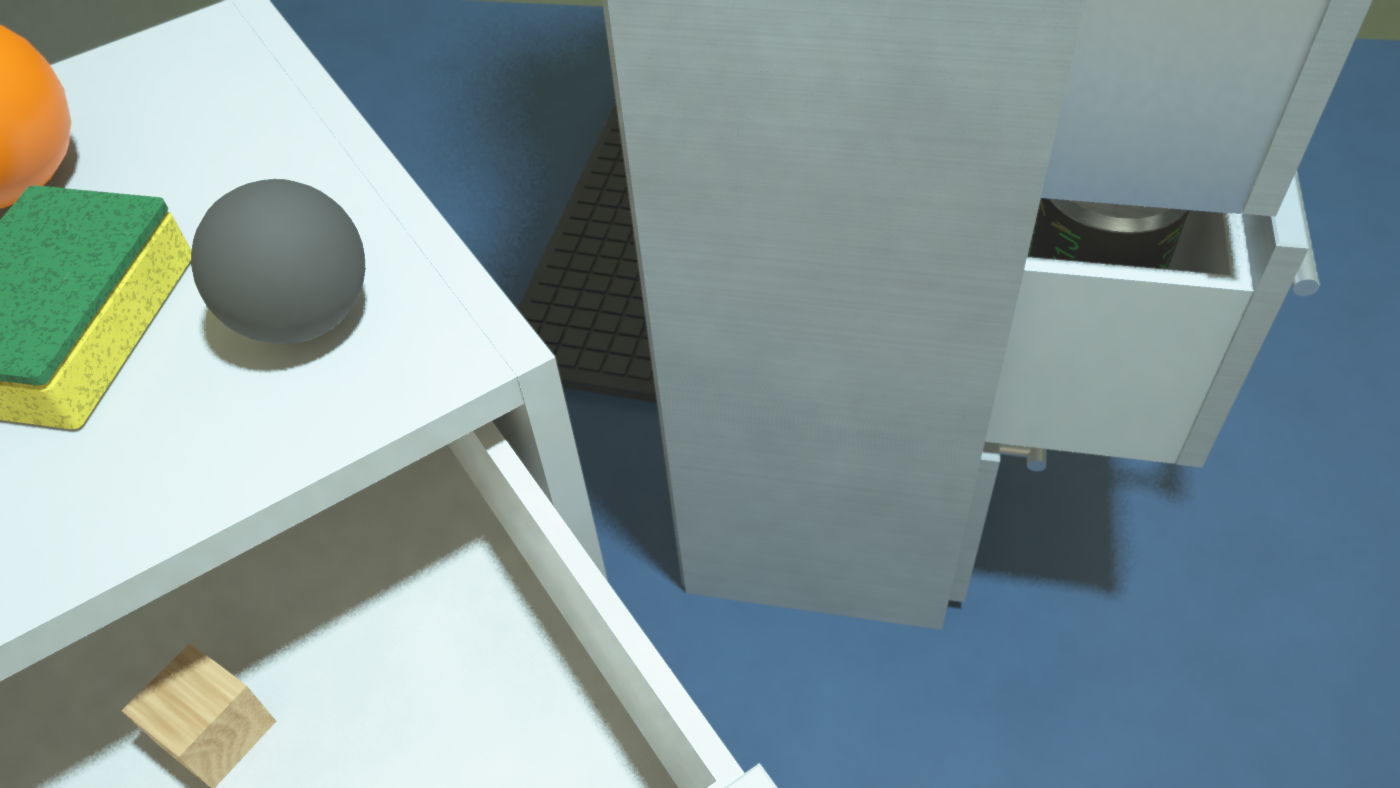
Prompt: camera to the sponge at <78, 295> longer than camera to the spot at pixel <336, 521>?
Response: nope

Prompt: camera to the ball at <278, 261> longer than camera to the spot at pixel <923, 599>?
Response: nope

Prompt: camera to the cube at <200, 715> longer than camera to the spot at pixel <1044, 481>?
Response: nope

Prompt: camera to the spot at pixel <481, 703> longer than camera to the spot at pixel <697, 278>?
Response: nope

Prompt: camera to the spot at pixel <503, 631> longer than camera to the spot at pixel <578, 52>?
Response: nope

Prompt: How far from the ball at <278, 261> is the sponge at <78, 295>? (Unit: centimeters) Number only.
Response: 7.8

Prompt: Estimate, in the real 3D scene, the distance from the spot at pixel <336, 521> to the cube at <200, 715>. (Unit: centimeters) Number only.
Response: 10.7

